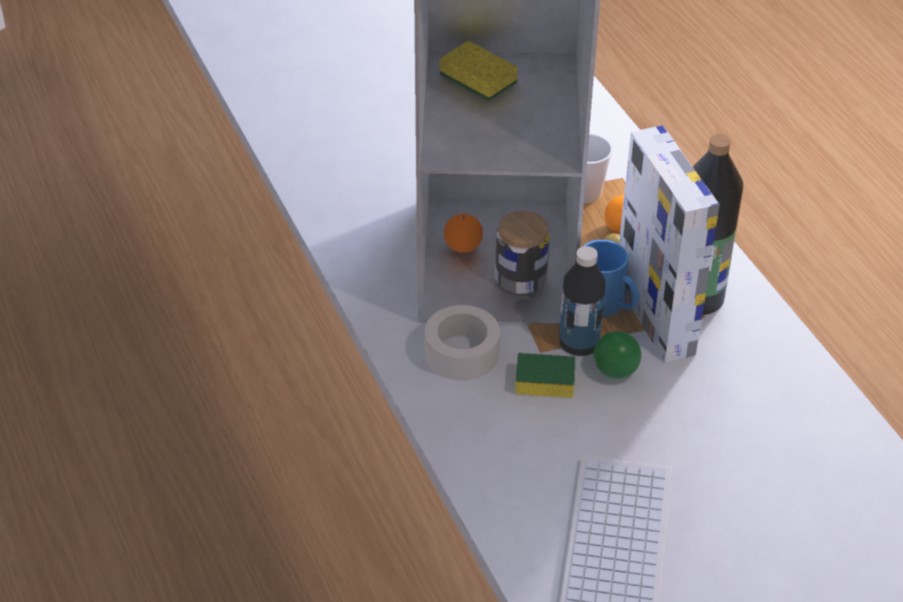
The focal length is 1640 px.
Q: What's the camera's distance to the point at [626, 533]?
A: 2.24m
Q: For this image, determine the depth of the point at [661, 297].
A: 2.44m
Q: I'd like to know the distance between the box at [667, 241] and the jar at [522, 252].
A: 0.25m
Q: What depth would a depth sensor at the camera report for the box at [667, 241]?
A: 2.37m
